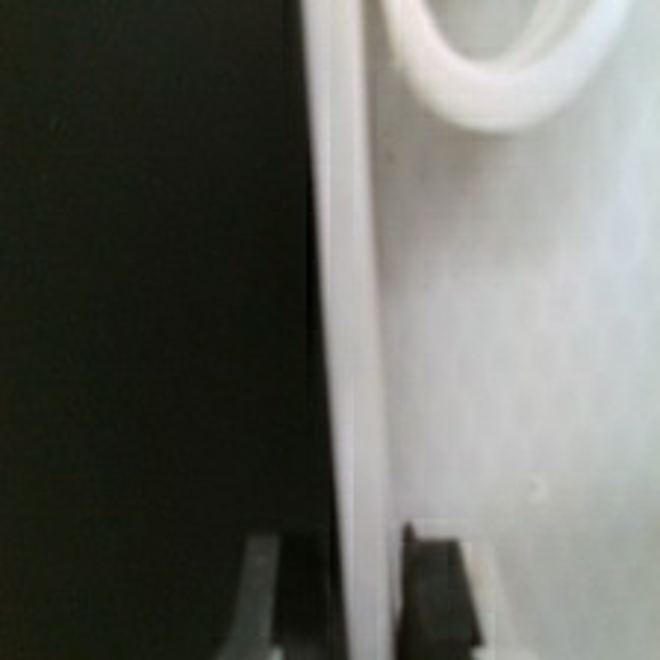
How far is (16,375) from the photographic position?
0.108 metres

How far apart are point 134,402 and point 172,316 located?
0.046 ft

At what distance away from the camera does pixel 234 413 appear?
110mm

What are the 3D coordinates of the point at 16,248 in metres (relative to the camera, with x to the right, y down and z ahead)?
(-0.071, -0.009, 0.103)

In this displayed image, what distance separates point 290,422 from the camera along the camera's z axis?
0.111m

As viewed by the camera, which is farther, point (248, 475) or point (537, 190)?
point (248, 475)

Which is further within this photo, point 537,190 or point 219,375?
point 219,375

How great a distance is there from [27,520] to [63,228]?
43 millimetres

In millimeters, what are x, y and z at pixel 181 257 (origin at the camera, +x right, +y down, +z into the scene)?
(-36, -9, 108)

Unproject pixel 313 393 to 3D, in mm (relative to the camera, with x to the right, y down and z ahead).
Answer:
(-5, 9, 110)

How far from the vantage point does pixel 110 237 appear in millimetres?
103

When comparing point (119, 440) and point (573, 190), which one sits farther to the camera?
point (119, 440)

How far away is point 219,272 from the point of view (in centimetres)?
10.9

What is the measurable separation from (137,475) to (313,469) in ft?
0.136

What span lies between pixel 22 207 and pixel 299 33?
0.210ft

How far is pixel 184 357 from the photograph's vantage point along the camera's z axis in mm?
110

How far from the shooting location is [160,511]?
11.0 centimetres

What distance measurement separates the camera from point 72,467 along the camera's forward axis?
0.110 m

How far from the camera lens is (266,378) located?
0.110 m

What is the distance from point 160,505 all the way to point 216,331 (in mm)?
26

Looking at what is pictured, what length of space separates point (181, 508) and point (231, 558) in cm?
1.4
